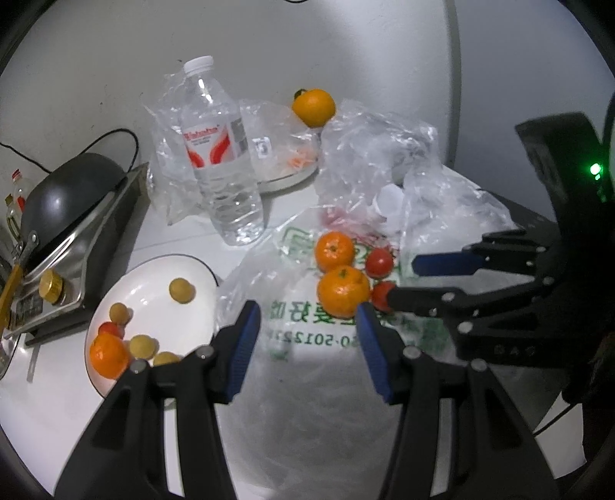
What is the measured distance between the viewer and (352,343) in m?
0.18

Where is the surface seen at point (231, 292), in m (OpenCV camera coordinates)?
(-0.053, 0.032, 0.163)

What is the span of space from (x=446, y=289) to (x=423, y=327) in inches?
2.81

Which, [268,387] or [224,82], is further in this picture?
[224,82]

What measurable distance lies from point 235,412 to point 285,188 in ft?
1.10

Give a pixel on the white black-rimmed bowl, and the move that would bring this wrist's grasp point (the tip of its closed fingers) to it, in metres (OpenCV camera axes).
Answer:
[154,277], offset (-0.178, -0.001, 0.104)

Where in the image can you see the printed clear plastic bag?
(308, 369)

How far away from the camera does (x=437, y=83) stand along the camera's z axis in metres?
0.56

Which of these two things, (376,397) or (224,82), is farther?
(224,82)

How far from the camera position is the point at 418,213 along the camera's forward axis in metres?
0.24

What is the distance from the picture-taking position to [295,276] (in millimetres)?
234

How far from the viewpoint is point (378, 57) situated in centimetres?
47.5

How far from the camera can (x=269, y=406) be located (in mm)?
143

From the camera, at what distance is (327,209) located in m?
0.25

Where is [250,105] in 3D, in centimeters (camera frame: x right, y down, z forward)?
(-8.3, -21.8, 30.4)

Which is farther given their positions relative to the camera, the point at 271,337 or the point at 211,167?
the point at 211,167

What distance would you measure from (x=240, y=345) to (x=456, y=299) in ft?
0.36

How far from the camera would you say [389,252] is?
222 mm

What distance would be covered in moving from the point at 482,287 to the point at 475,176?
0.44 metres
